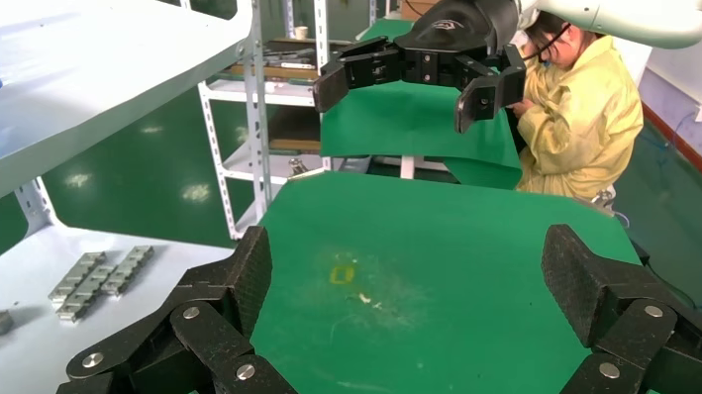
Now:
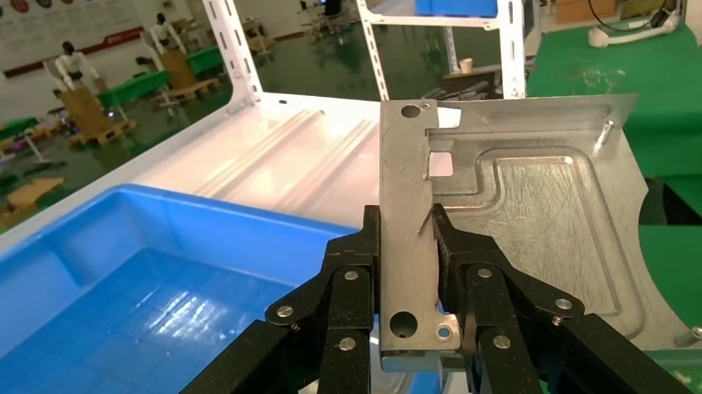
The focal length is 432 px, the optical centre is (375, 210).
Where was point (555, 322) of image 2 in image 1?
on the gripper
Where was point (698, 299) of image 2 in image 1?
[366, 231]
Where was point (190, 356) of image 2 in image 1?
out of view
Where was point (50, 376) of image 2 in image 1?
out of view
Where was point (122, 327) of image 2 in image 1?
out of view
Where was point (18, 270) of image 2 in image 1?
out of view
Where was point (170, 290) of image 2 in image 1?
out of view
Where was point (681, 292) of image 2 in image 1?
[355, 225]
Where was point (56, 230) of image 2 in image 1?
out of view
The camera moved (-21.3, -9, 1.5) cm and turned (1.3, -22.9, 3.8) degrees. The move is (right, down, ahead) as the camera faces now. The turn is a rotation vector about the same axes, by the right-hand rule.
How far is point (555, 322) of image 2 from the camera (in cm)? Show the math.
Same point in image 1: it moves with the camera, so can't triangulate
Depth ≈ 10.4 cm
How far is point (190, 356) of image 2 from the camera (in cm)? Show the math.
Same point in image 1: out of view, so can't triangulate
Depth ≈ 41.4 cm
